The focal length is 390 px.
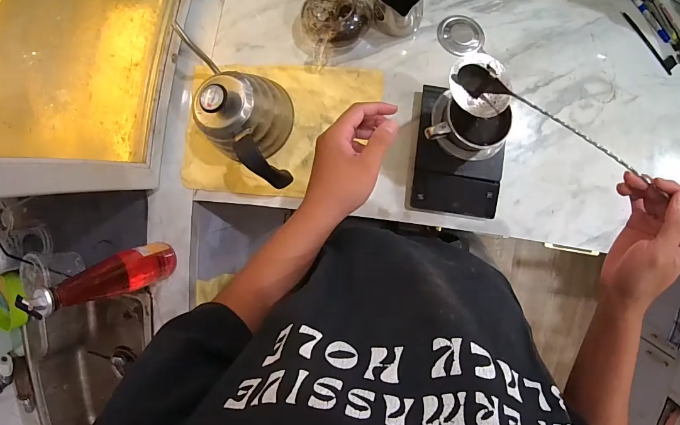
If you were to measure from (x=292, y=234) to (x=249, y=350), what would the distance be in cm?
14.1

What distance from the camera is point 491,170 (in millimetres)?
531

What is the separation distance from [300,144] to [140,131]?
24.9 cm

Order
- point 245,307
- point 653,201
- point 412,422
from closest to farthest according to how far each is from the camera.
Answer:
point 412,422
point 653,201
point 245,307

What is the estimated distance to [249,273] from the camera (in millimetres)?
393

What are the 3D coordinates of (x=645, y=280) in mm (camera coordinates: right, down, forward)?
(257, 48, 248)

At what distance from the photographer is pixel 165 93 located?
56.1 cm

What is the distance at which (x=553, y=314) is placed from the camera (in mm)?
1361

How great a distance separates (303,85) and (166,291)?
412 mm

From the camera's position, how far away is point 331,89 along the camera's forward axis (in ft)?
1.872

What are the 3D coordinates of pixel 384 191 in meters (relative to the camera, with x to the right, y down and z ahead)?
(0.066, -0.032, 0.574)

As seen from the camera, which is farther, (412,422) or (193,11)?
(193,11)

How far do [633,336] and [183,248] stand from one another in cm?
63.5

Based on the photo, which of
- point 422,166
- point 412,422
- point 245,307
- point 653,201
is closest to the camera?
point 412,422

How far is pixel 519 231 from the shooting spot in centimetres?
55.7

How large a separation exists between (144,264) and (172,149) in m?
0.194

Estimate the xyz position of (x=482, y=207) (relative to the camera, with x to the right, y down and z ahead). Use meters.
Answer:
(0.209, -0.010, 0.543)

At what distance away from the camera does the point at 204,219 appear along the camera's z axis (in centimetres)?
65.0

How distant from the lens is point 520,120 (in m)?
0.552

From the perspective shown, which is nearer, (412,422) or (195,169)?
(412,422)

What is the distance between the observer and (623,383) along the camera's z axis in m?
0.277

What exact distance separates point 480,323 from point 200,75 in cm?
55.9

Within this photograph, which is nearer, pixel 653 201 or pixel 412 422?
pixel 412 422
